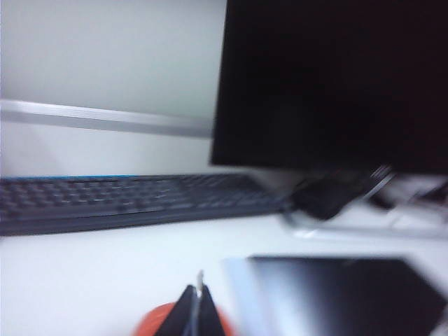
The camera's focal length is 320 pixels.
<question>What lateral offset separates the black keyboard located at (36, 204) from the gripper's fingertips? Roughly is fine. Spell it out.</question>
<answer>Left twenty-three centimetres</answer>
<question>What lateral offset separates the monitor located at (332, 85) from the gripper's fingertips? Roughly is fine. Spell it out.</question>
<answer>Right fourteen centimetres</answer>
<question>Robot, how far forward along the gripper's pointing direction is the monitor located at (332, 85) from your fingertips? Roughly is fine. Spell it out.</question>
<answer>Thirty-seven centimetres</answer>
